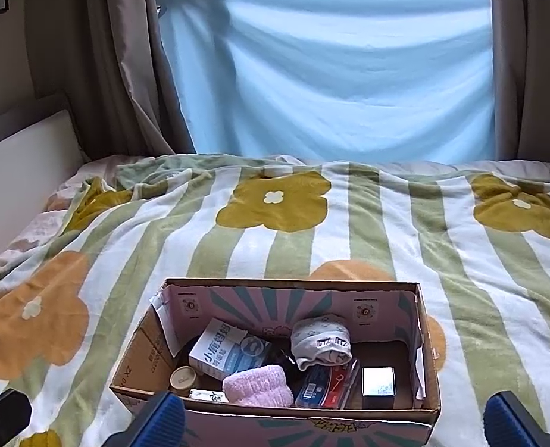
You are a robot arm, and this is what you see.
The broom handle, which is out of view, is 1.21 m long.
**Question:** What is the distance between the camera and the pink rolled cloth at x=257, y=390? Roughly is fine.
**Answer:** 0.34m

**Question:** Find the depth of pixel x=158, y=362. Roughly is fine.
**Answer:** 0.40m

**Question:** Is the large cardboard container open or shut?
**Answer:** Open at the top

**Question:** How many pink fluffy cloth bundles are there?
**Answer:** There is one pink fluffy cloth bundle.

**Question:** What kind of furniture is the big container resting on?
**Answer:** A bed

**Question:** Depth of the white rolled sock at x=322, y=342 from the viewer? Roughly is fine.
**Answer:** 0.37m

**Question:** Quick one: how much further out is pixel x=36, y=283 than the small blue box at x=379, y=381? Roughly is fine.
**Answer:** 0.25m

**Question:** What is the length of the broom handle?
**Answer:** 1.21 m

